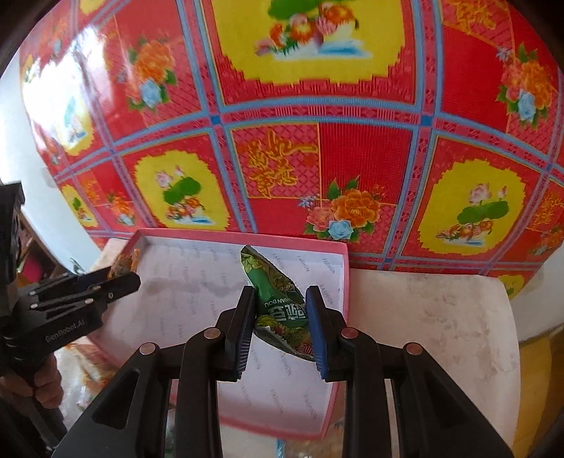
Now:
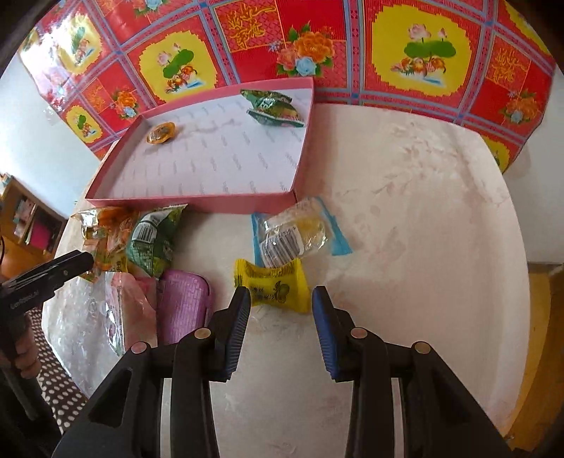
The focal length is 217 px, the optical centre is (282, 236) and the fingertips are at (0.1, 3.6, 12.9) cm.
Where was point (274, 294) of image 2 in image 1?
out of view
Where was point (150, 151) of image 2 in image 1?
[150, 284]
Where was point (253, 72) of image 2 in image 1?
[276, 226]
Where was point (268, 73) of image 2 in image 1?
[294, 230]
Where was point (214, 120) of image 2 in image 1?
[225, 275]
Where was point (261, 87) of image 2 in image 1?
[283, 245]
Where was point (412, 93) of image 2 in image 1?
[449, 256]
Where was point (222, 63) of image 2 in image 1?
[236, 207]
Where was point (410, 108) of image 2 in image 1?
[441, 268]
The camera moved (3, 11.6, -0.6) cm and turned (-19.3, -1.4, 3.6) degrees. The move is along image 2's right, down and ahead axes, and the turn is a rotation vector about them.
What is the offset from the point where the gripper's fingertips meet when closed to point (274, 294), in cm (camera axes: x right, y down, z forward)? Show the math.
In image 1: out of view, so can't triangulate
Depth ≈ 12.4 cm
Right of the camera = (x − centre x) × depth / focal length = (274 − 282) × 12.4 / 217 = -0.5 cm
Down from the camera = (y − centre y) × depth / focal length = (294 − 236) × 12.4 / 217 = 3.3 cm
Offset = (right, down, depth) − fingertips = (-0.5, 3.3, 12.4) − (0.1, 3.6, 12.9) = (-0.6, -0.3, -0.5) cm
Between the fingers? yes
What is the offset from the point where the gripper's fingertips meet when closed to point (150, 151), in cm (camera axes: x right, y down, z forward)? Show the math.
In image 1: (150, 284)
Lens distortion: too large to triangulate
Depth ≈ 24.4 cm
Right of the camera ≈ -18.4 cm
Down from the camera ≈ -11.7 cm
Offset = (right, down, depth) − fingertips = (-18.4, -11.7, 24.4) − (0.1, 3.6, 12.9) = (-18.5, -15.3, 11.5) cm
Between the fingers? no
